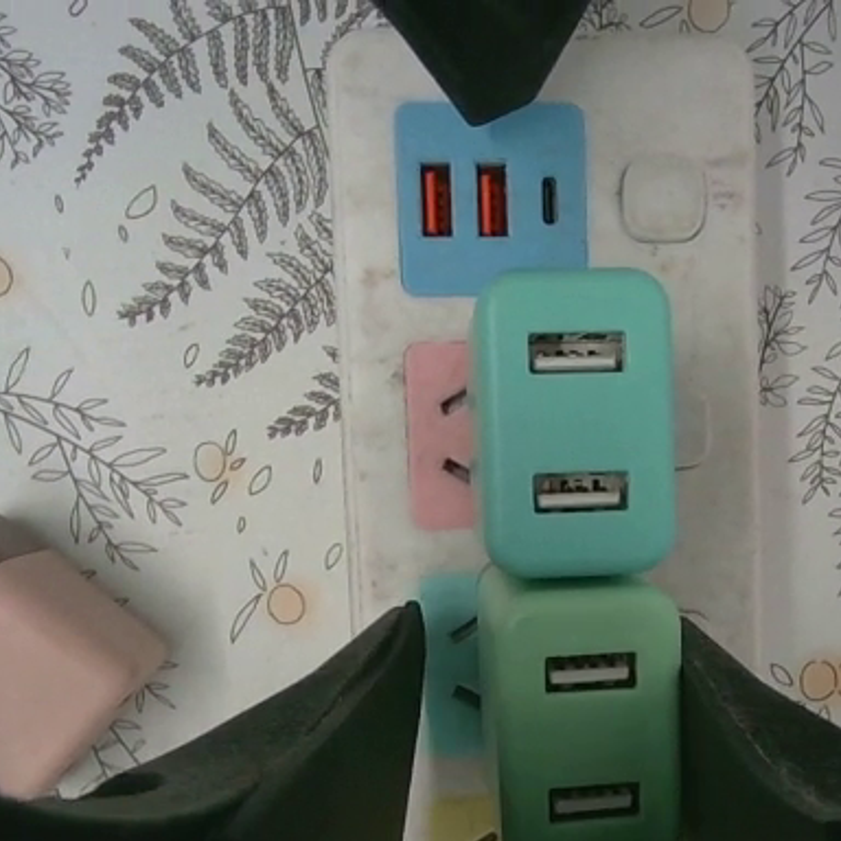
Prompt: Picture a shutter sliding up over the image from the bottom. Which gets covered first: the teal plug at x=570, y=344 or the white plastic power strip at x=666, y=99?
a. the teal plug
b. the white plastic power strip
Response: a. the teal plug

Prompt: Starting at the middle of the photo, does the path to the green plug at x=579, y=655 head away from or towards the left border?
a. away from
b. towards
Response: a. away from

